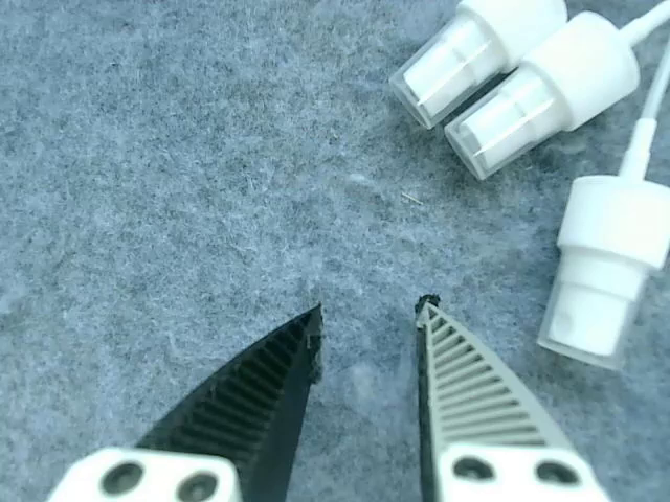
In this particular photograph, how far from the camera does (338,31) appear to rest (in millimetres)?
138

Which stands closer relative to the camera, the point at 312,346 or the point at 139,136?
the point at 312,346

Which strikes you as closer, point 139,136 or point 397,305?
point 397,305

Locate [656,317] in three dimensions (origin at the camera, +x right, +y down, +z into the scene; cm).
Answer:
(7.7, 1.6, 11.3)

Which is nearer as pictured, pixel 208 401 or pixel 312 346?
pixel 208 401

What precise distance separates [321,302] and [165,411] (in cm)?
5.8

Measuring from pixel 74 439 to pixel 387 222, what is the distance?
0.118m

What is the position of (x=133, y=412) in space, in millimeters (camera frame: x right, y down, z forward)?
(-60, 49, 144)

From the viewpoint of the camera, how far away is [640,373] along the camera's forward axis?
0.113m

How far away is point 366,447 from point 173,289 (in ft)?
0.238

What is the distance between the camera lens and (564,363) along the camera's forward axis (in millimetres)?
117

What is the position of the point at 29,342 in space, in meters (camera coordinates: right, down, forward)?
(-0.099, 0.030, 0.155)

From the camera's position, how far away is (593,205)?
101 millimetres

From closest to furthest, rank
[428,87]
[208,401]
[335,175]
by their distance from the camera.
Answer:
[208,401], [428,87], [335,175]

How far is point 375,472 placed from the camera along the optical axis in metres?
0.126

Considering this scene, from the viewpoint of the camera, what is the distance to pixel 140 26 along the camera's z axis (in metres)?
0.154

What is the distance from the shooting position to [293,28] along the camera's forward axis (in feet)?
0.462

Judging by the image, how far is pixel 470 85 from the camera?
11.3 cm

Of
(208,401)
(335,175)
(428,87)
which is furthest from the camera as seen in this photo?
(335,175)

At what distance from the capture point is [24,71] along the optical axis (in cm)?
16.4

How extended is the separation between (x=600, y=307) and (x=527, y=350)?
0.083 ft

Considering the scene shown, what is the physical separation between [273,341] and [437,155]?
0.215 feet

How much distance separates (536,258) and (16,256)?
162mm
